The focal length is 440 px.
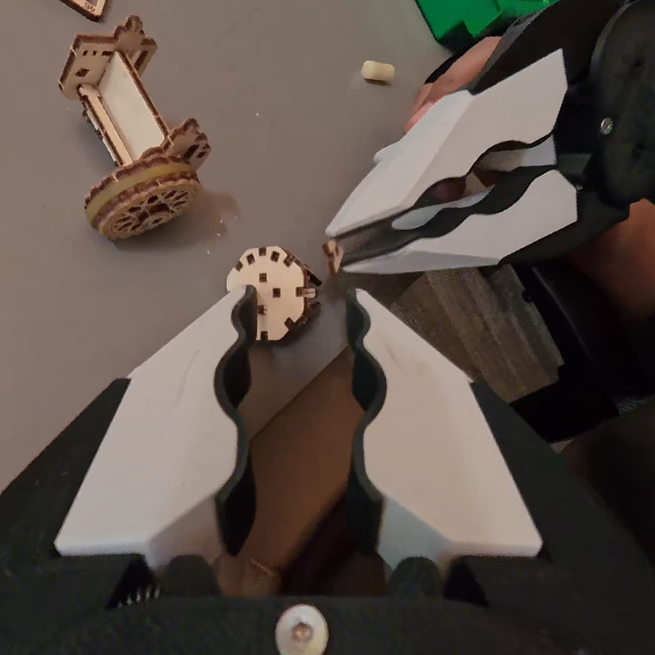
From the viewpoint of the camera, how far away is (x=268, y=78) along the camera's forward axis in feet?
0.72

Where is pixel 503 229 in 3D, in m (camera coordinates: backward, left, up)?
(-0.171, -0.066, 0.037)

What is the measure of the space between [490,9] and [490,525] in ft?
1.32

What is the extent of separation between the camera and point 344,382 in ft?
0.65

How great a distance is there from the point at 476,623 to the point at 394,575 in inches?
0.46

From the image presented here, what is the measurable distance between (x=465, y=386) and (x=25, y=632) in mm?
81

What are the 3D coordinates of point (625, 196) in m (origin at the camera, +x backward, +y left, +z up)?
(-0.190, -0.122, 0.054)

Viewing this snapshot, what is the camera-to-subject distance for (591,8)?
16.0cm

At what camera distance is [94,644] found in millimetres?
48

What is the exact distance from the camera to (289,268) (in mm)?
150

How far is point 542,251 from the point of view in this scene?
7.22 inches

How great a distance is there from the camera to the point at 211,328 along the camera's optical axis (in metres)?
0.11

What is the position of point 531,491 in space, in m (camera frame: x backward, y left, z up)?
(-0.072, -0.032, -0.026)

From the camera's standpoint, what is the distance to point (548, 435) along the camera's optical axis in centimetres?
40.6

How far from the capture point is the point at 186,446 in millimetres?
77
